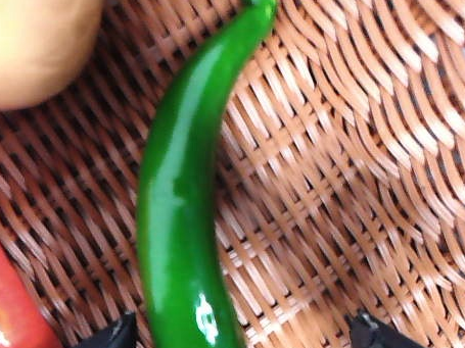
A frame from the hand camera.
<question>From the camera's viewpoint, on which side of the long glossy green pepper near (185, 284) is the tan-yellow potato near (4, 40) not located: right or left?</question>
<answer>Right</answer>
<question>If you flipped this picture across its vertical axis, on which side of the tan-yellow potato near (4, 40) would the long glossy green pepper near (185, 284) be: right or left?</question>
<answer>Left</answer>
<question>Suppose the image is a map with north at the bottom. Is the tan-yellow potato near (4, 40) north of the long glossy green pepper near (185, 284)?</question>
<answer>No</answer>
